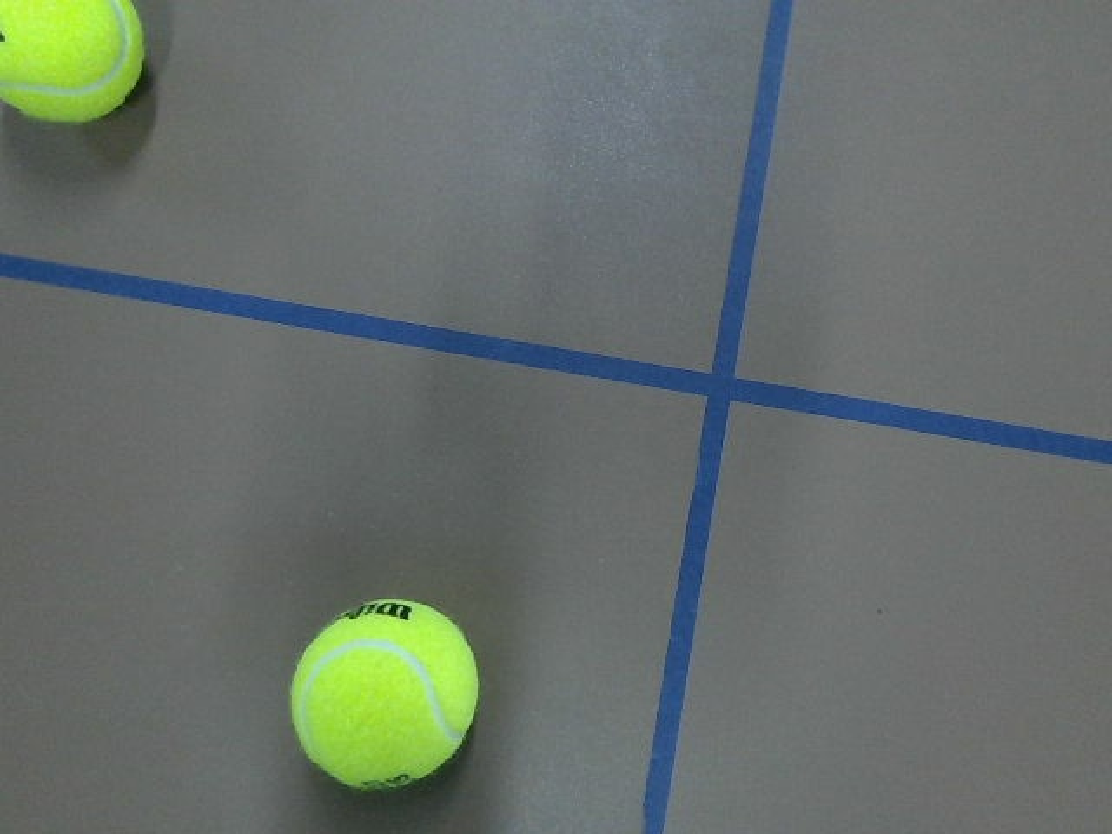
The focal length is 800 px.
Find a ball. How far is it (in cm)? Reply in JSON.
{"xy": [384, 694], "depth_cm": 28.1}
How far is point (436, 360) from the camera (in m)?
0.355
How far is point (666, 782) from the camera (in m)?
0.339
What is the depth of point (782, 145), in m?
0.363
